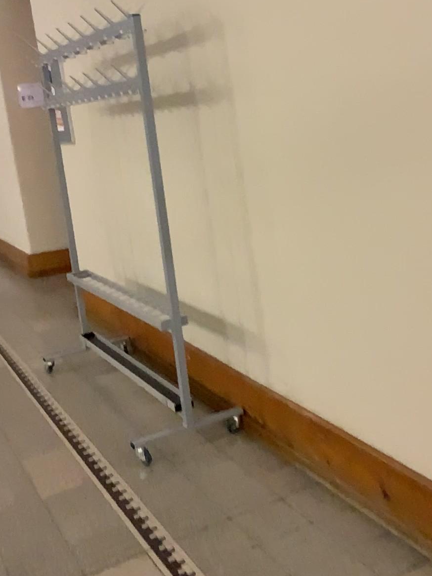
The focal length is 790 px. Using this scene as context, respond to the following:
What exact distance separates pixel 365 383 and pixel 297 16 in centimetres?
119

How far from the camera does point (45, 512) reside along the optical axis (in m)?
2.94

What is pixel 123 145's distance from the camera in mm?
4317

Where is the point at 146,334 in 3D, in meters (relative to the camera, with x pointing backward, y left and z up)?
(-4.47, 0.39, -0.26)

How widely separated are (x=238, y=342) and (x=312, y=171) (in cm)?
108

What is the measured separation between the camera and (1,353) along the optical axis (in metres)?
4.87

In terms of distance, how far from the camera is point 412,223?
7.01 feet

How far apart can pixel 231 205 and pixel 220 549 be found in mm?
1314

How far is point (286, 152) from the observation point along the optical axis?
2.68 metres

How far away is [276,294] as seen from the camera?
3.00m

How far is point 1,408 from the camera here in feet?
13.2

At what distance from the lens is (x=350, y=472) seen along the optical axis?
2.69 metres

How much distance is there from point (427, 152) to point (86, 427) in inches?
86.1

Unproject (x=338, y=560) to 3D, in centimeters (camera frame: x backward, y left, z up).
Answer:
(-240, -36, -80)

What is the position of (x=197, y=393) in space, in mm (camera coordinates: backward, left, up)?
(-3642, 80, -475)

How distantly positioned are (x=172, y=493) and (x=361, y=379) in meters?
0.85

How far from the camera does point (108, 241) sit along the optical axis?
189 inches
